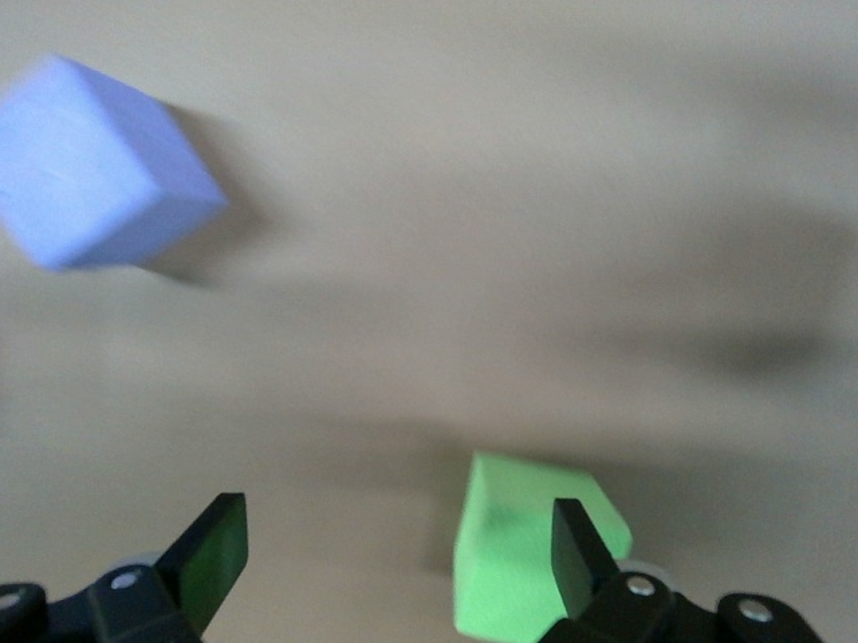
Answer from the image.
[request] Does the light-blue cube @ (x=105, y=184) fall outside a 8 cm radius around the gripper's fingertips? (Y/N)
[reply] Y.
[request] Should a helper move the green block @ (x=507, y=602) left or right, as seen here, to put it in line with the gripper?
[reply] Left.
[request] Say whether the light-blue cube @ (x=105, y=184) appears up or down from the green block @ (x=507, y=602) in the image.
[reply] Up.
